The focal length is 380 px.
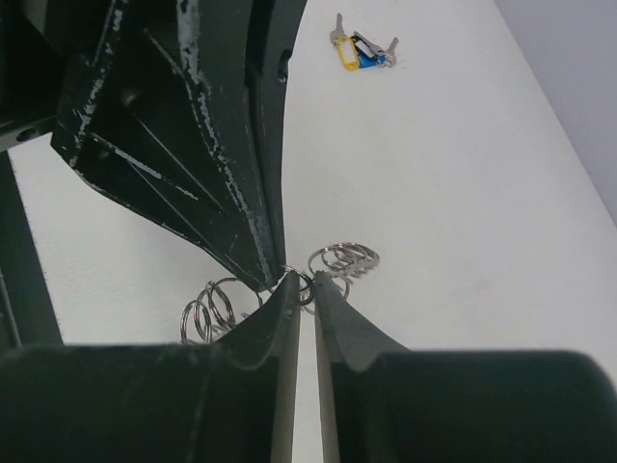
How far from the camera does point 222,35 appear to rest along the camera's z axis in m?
0.081

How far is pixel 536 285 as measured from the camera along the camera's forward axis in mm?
486

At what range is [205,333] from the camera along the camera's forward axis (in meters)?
0.368

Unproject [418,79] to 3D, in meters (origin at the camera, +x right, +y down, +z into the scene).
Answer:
(0.152, -0.218, 0.519)

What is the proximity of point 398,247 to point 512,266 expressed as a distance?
0.163 meters

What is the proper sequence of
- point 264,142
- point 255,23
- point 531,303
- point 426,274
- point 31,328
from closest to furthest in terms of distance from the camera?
1. point 255,23
2. point 264,142
3. point 31,328
4. point 426,274
5. point 531,303

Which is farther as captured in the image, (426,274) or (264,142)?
(426,274)

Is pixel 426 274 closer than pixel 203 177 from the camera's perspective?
No

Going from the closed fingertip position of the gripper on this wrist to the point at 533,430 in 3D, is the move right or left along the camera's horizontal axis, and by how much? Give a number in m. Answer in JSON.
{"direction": "right", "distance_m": 0.019}

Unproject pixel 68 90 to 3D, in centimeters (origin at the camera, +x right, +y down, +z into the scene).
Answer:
(-6.4, -3.9, 9.9)

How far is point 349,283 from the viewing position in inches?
16.49

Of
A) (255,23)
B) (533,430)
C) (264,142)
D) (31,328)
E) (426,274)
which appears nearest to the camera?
(533,430)

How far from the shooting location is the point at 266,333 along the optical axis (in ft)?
0.288

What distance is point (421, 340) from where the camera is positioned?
1.391 ft

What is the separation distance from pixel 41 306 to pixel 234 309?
6.81 inches

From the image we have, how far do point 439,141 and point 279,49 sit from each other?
1.457 feet

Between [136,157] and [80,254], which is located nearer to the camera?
[136,157]

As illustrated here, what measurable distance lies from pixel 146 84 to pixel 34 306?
32.5 cm

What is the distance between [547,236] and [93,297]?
554mm

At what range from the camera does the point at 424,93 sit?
0.516 metres

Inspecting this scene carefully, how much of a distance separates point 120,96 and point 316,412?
0.350m

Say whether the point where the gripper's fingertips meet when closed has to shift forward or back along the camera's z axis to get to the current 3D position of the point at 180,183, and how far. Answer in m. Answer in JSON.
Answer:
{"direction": "back", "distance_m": 0.024}

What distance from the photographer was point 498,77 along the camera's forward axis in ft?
1.844

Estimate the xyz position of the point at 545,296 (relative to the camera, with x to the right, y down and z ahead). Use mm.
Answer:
(307, 78, 485)

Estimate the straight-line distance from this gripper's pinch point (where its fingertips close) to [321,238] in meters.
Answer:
0.275

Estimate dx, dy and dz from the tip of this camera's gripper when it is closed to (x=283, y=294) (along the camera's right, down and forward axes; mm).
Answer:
(-7, 1, -29)

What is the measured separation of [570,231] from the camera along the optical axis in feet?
1.721
